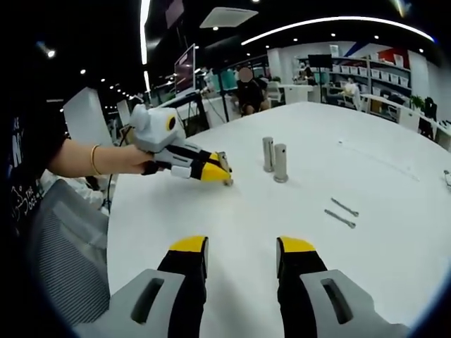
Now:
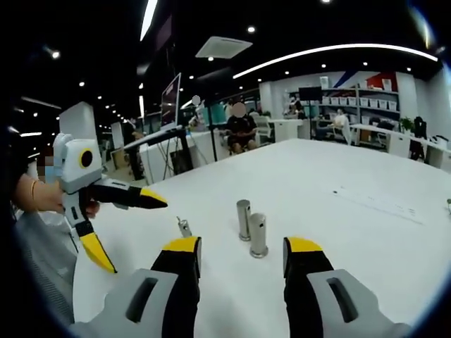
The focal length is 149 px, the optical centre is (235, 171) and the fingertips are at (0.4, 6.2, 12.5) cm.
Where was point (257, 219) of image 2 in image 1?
[279, 146]
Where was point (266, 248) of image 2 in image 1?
[286, 176]
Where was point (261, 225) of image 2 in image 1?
[283, 151]
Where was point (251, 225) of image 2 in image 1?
[274, 156]
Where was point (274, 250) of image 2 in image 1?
[292, 179]
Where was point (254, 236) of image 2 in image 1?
[277, 164]
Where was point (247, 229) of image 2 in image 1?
[271, 163]
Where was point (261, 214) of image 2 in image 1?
[282, 144]
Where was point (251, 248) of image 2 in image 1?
[274, 175]
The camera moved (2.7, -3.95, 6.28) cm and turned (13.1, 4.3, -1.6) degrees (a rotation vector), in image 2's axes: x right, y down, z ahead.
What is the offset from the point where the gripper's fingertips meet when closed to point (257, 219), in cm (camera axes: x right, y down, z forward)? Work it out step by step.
Match in image 1: (279, 146)
Lens distortion: too large to triangulate
Depth by eye ≈ 16.5 cm
Right of the camera ≈ 2.6 cm
Down from the camera ≈ 5.5 cm
Offset = (right, down, depth) − fingertips = (2.6, 5.5, 16.5) − (0.4, 6.2, 12.5) = (2.2, -0.7, 4.0) cm
Would closing now pinch that exact spot? no
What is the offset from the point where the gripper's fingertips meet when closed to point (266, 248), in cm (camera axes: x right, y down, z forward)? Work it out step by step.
Match in image 1: (286, 176)
Lens distortion: too large to triangulate
Depth by eye ≈ 18.5 cm
Right of the camera ≈ 4.3 cm
Down from the camera ≈ 10.7 cm
Offset = (right, down, depth) − fingertips = (4.3, 10.7, 18.5) − (0.4, 6.2, 12.5) = (3.9, 4.5, 6.0) cm
Would closing now pinch that exact spot? no
